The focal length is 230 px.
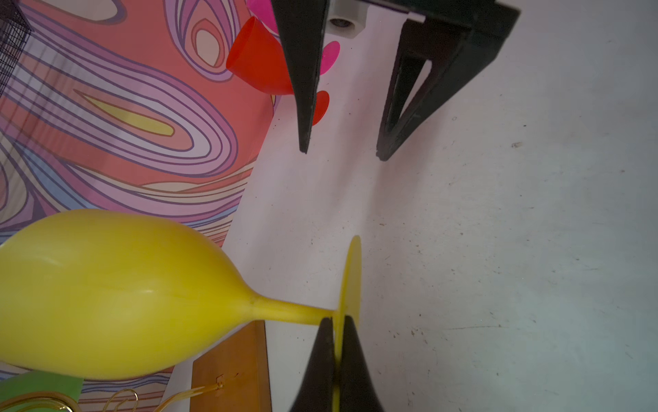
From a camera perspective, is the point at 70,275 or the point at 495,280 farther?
the point at 495,280

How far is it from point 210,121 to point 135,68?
14.8cm

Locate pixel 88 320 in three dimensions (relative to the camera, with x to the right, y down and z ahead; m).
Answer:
(-0.079, 0.036, 0.075)

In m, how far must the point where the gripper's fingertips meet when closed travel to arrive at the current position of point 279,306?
0.02

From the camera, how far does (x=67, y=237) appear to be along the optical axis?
0.259 feet

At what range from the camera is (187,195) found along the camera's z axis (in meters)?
0.54

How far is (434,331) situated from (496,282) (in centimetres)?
6.9

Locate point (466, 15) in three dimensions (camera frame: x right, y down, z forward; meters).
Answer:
(0.051, -0.066, 0.087)

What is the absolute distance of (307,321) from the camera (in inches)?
3.77

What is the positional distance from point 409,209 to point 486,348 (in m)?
0.14

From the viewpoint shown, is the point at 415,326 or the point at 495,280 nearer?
the point at 495,280

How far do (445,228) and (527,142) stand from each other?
0.337 ft

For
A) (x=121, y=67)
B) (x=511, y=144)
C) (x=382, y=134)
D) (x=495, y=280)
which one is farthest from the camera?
(x=121, y=67)

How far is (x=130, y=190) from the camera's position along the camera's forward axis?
1.557ft

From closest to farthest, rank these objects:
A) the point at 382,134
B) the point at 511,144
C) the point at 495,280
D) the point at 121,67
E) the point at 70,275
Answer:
1. the point at 70,275
2. the point at 382,134
3. the point at 495,280
4. the point at 511,144
5. the point at 121,67

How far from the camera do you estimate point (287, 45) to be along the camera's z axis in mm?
90

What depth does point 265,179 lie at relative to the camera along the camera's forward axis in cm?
52.1

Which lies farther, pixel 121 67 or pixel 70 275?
pixel 121 67

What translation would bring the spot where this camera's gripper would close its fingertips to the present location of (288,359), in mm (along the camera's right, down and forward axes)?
(-59, 155, 229)

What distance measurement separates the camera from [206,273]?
0.287 feet

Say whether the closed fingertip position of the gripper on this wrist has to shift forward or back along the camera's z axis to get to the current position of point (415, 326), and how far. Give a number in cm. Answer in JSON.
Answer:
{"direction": "forward", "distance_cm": 13.5}

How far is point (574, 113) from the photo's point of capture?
0.20 meters

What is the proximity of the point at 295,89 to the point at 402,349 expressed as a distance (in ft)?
0.79

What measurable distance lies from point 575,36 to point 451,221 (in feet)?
0.63

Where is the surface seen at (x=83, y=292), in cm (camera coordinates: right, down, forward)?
(-8.1, 2.7, 7.5)

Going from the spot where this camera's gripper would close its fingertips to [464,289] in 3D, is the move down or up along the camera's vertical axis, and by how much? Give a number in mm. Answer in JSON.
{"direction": "down", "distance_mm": 24}

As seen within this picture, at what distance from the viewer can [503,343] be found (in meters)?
0.18
